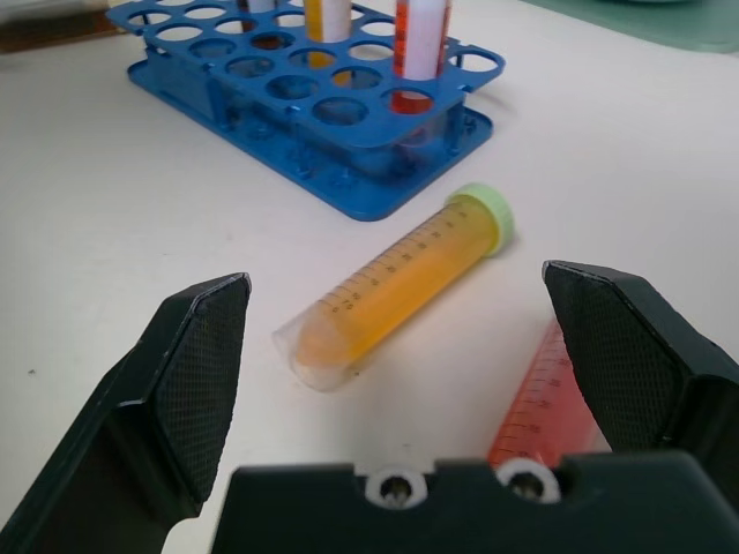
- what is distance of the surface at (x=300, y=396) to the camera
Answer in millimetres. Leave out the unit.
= 174
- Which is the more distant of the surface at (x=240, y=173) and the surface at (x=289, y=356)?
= surface at (x=240, y=173)
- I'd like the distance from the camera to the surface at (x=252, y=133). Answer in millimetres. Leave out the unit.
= 279
